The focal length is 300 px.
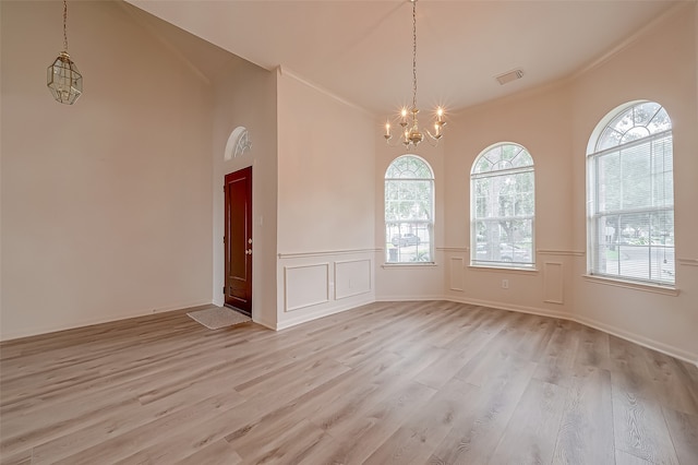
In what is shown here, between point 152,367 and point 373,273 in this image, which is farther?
point 373,273

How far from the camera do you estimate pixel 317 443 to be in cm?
169

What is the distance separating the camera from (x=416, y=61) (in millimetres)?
3598

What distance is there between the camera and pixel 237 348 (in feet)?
10.1

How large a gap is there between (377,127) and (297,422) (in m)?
4.58

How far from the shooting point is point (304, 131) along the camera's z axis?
4.04 meters

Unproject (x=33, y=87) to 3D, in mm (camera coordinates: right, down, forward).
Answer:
(-3744, -1714, 3512)

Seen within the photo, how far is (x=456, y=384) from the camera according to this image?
2336mm

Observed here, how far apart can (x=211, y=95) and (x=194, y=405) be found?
481 centimetres

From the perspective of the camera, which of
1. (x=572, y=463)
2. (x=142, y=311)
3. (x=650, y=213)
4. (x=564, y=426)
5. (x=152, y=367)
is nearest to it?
(x=572, y=463)

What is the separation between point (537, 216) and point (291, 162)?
359 centimetres

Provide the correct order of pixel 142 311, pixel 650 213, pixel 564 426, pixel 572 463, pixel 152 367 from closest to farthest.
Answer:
pixel 572 463 < pixel 564 426 < pixel 152 367 < pixel 650 213 < pixel 142 311

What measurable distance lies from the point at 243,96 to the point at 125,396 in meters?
3.85

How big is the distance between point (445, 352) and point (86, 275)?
4.54 meters

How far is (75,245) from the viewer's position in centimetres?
380

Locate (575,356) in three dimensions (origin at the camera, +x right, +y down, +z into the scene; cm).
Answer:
(219, 120, 286)

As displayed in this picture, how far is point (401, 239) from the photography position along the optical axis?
5223 millimetres

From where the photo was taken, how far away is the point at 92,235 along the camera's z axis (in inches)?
155

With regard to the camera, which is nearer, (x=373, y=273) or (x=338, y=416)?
(x=338, y=416)

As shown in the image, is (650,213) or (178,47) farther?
(178,47)

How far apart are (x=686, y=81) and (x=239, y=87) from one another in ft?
16.8

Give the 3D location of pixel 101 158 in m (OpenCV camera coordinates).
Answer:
(-3.34, -1.00, 4.00)

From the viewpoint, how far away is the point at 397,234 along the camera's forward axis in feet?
17.1
